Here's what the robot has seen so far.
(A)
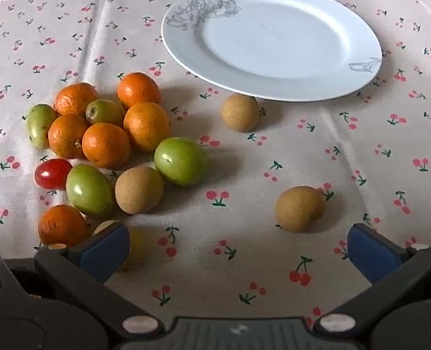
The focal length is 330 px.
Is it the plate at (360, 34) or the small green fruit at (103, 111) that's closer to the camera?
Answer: the small green fruit
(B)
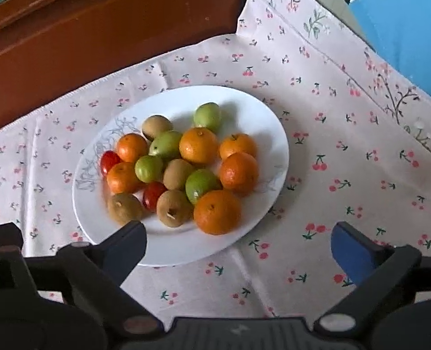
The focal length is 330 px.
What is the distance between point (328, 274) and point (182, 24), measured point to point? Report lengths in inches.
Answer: roughly 14.0 inches
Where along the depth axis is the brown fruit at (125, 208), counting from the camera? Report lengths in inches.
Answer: roughly 10.5 inches
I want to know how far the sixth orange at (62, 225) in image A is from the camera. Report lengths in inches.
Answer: roughly 6.8 inches
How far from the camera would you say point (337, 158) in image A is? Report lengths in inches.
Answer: roughly 8.8 inches
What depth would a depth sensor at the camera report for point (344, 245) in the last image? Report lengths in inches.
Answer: roughly 4.6 inches
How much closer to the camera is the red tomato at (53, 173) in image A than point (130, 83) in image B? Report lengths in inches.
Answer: 8.4 inches
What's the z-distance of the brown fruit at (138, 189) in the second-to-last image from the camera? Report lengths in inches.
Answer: roughly 7.5 inches
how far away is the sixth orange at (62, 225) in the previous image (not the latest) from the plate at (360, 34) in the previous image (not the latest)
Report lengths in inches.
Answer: roughly 12.0 inches
